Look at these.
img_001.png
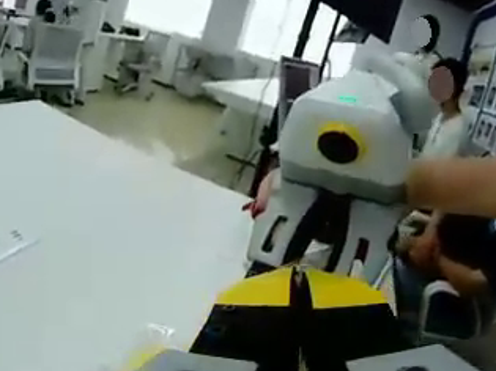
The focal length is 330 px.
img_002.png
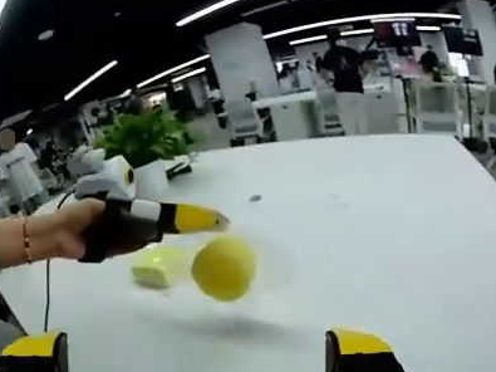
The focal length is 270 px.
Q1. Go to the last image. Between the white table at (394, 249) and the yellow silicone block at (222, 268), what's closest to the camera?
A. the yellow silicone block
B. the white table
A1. A

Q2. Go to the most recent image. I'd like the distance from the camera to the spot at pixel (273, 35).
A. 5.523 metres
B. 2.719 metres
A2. A

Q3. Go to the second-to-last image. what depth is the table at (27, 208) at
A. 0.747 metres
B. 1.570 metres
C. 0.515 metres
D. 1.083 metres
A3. C

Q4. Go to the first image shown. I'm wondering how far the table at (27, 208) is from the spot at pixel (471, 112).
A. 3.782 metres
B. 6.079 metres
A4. A

